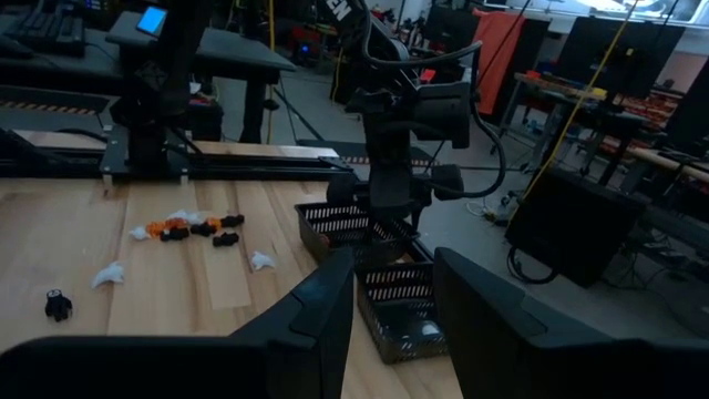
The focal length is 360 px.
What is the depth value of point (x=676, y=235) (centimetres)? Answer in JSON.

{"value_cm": 202.7}

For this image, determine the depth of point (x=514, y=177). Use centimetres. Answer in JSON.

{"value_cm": 355.9}

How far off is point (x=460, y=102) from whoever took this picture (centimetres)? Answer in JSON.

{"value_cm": 41.0}

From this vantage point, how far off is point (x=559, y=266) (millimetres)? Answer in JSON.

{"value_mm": 2170}

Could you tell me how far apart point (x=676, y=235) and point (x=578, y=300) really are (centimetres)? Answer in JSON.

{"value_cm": 67.5}

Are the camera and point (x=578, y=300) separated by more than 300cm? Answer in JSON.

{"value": false}

